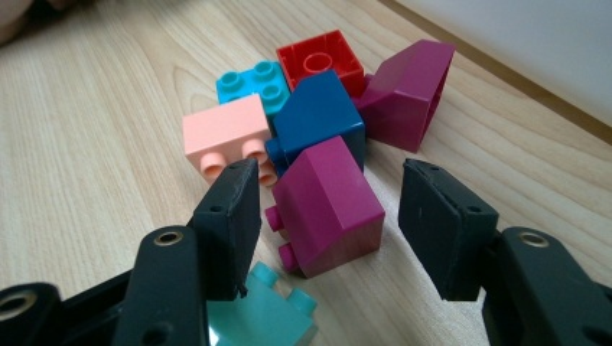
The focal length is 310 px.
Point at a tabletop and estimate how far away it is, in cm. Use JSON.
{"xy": [94, 130], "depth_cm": 17.1}
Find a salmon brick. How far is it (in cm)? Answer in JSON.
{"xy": [227, 136], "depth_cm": 11.2}
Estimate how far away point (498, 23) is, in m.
0.129
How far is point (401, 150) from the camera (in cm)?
13.4
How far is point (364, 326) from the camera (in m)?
0.102
